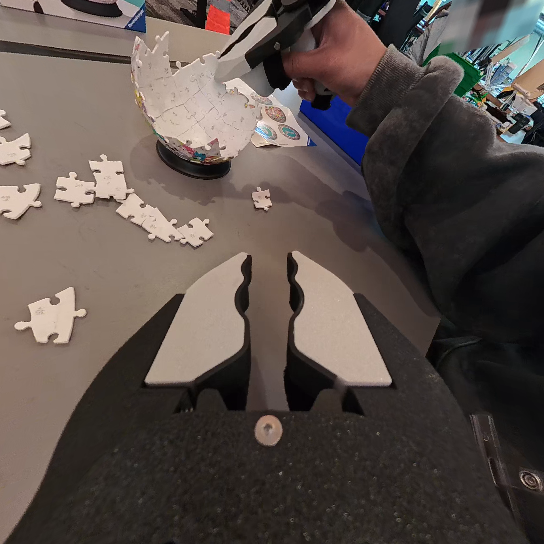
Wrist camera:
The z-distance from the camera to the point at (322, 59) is 24.4 centimeters.
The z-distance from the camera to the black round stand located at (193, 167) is 27.2 centimeters.
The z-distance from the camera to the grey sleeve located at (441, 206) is 28.4 centimeters.
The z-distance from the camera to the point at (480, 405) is 23.1 centimeters.
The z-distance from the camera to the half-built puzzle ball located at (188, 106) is 29.1 centimeters.
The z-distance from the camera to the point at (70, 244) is 18.5 centimeters.
